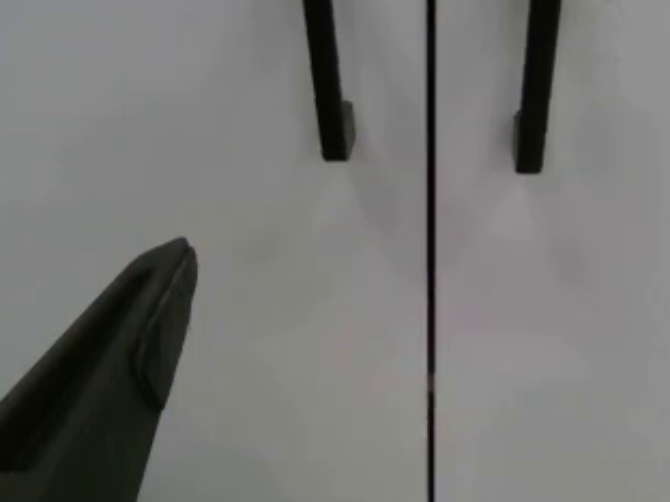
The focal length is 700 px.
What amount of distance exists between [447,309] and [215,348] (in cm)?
13.6

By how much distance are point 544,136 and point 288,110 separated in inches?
4.34

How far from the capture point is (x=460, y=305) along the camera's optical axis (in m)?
0.343

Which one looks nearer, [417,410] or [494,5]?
[494,5]

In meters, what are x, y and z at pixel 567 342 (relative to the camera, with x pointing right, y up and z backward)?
(0.119, -0.047, -0.343)

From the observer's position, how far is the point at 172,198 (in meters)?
0.351

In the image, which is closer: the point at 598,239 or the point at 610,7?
the point at 610,7

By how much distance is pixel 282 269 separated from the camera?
0.356 metres

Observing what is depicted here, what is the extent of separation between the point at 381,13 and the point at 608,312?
0.177 metres

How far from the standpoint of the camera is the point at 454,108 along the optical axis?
0.285m

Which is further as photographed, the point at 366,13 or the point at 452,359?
the point at 452,359

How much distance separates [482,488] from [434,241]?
0.608 ft

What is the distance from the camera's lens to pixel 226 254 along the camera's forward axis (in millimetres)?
360

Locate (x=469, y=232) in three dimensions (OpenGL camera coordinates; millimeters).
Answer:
(62, 8, -318)

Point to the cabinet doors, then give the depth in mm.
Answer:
(56,108), 333 mm

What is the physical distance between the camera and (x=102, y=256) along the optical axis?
0.384m

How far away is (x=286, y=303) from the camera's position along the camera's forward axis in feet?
1.206

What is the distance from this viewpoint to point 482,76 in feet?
0.903
